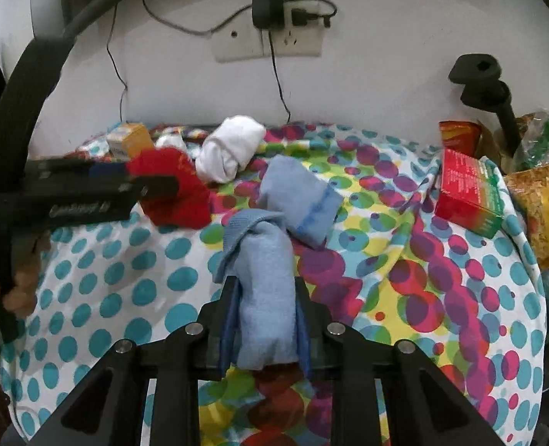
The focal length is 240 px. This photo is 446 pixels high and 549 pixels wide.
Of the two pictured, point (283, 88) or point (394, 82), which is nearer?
point (394, 82)

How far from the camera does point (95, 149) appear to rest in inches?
14.77

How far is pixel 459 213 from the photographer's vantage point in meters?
0.173

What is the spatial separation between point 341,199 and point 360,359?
6.52 inches

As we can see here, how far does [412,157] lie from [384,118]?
8.8 centimetres

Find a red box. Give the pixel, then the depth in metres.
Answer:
[466, 189], 0.171 metres

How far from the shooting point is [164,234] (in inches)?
8.11

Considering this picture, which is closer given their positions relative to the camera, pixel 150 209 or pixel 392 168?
pixel 150 209

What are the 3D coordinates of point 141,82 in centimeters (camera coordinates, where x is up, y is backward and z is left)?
(30.2, -38.2, 28.1)

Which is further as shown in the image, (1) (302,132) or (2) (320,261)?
(1) (302,132)

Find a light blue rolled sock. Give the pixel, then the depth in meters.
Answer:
(262, 270), 0.108 meters

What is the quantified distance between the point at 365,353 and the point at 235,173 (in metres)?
0.221

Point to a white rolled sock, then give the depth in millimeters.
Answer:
[231,149], 234 millimeters

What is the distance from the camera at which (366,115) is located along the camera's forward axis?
1.030ft

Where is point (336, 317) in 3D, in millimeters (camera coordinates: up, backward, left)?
(-55, -128, -37)

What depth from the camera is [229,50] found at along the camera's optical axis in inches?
11.77

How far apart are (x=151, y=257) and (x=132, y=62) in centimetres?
45.0

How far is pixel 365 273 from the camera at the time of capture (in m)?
0.150

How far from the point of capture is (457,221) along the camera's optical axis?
179mm

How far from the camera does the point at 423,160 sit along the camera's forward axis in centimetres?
25.9
